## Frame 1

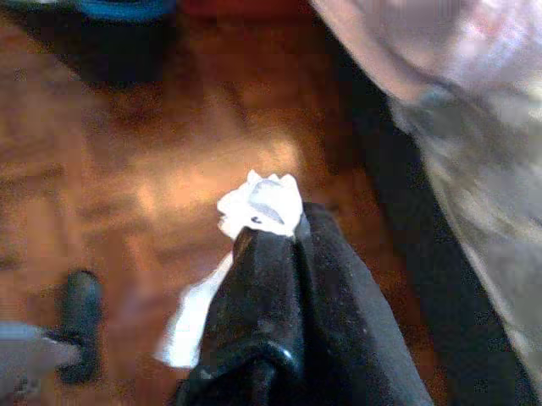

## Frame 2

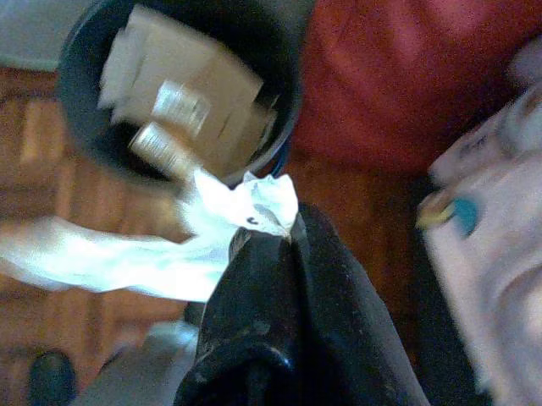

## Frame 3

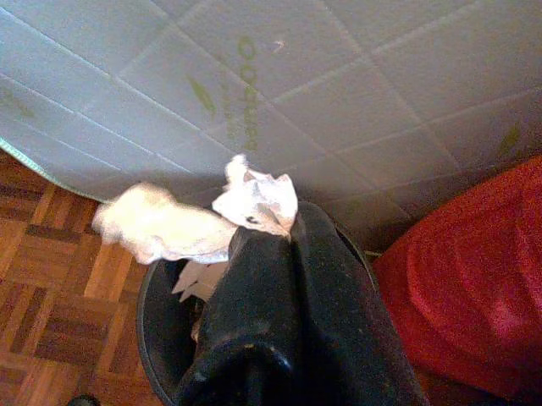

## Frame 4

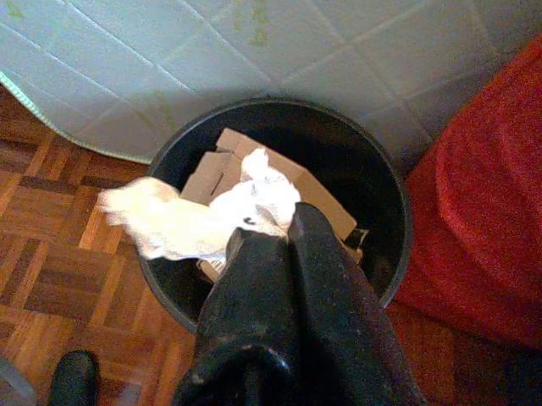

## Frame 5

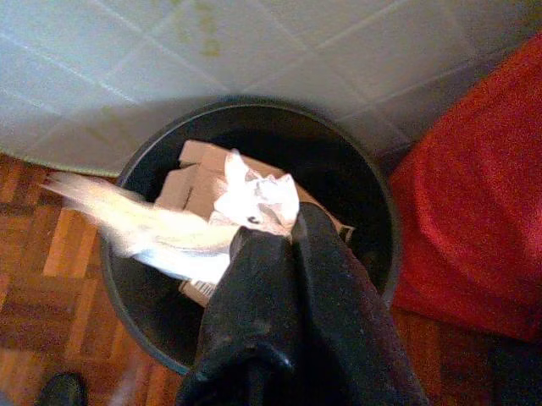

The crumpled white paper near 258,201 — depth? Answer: That's 0.096m.
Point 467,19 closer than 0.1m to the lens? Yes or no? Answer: No.
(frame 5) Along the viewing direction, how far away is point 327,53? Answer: Close to 0.320m.
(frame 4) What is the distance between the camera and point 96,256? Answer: Close to 0.672m.
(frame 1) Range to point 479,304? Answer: The camera is 0.418m from point 479,304.
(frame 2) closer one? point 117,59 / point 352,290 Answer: Point 352,290 is nearer the lens.
